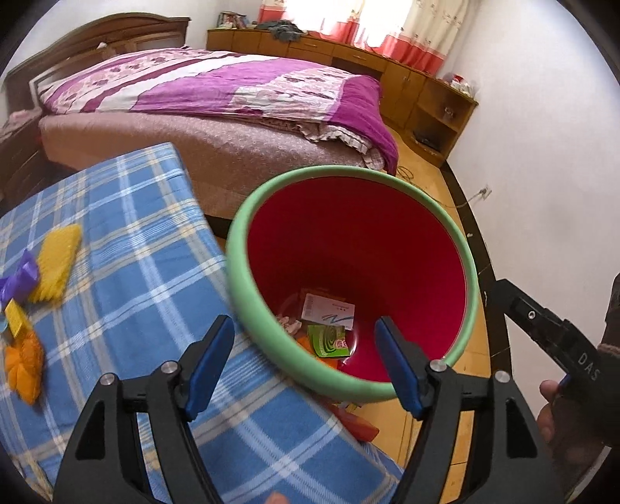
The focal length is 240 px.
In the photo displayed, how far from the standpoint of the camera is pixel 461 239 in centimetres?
22.7

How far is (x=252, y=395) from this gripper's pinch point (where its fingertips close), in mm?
65

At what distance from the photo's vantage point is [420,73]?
172.4cm

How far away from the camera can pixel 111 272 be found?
15.3 cm

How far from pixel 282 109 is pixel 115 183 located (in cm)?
47.3

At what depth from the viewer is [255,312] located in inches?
5.43

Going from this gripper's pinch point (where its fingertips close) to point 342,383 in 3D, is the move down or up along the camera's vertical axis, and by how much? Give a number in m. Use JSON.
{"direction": "down", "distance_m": 0.041}

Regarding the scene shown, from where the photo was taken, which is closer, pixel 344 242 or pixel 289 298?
pixel 344 242

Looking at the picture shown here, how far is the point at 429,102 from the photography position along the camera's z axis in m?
1.80

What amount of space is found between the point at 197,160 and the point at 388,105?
8.103 feet

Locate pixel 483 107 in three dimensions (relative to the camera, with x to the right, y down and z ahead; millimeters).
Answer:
(1454, -1226, 1265)

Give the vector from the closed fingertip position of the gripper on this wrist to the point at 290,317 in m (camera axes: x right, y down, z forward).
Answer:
(-0.026, 0.062, 0.242)

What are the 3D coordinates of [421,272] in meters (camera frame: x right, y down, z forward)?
(0.149, 0.021, 0.286)

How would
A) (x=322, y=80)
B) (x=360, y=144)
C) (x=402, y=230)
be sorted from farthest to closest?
(x=322, y=80) → (x=360, y=144) → (x=402, y=230)

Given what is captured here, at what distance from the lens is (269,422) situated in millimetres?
123

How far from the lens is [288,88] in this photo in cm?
70.7

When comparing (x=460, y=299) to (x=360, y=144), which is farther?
(x=360, y=144)

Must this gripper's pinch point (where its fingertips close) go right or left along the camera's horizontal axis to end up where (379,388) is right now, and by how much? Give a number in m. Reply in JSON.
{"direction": "right", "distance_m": 0.046}

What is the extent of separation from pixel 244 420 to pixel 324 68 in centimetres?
195.4

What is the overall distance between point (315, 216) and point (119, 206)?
0.24m

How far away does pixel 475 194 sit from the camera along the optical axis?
1333mm

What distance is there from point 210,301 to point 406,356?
0.14 metres

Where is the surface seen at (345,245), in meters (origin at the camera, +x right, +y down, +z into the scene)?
(0.055, -0.015, 0.345)

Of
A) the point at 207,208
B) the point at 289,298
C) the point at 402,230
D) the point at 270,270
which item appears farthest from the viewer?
the point at 207,208

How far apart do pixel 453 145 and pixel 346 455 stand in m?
2.40

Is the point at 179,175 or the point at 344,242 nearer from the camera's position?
the point at 179,175

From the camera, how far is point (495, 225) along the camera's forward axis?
3.544 ft
